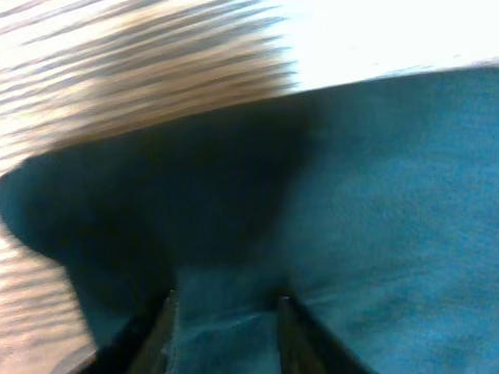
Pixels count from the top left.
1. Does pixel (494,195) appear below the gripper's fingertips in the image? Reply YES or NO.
NO
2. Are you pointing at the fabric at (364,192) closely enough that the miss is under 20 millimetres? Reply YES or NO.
NO
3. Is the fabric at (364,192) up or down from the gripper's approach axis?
up
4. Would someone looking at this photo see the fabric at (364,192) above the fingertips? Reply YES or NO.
YES
